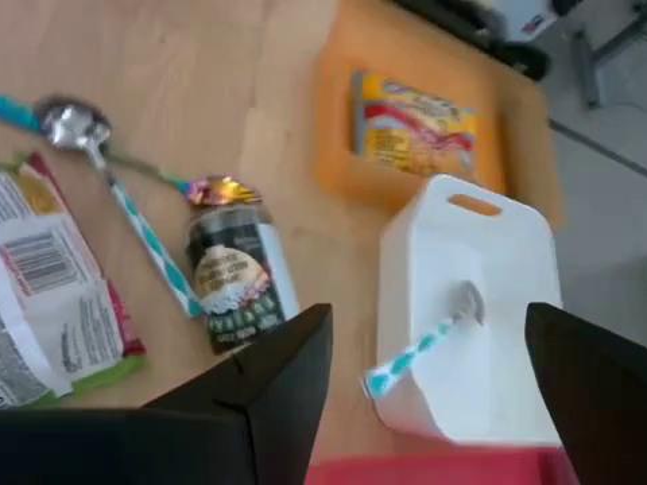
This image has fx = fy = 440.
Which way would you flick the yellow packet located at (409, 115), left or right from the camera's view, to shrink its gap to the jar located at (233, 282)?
Left
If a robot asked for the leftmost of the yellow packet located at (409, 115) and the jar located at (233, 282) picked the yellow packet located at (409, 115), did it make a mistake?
Yes
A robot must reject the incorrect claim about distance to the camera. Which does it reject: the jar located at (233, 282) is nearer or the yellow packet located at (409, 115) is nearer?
The yellow packet is nearer
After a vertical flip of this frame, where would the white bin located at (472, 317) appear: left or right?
Right
